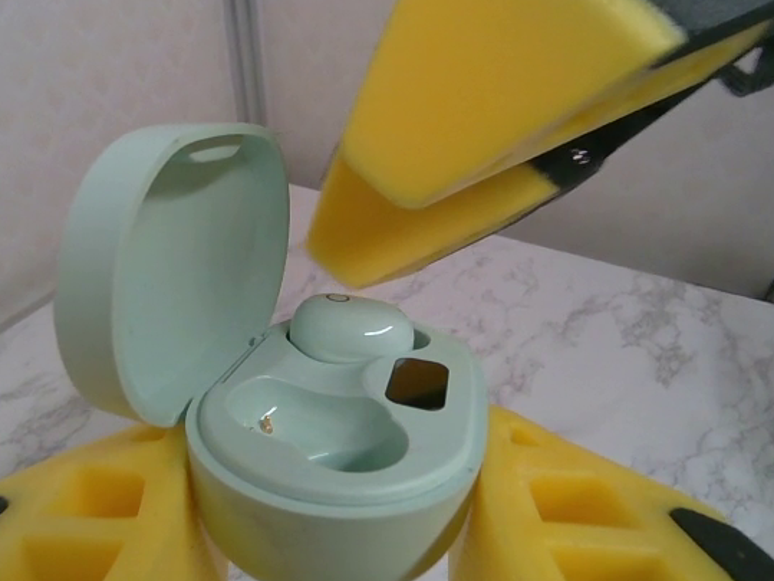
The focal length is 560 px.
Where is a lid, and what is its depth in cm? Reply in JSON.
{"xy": [170, 265], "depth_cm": 8.4}
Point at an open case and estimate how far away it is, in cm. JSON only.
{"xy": [349, 504], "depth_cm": 5.7}
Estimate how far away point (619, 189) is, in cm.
67.7
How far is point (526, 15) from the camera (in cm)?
6.5
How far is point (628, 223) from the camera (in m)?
0.692
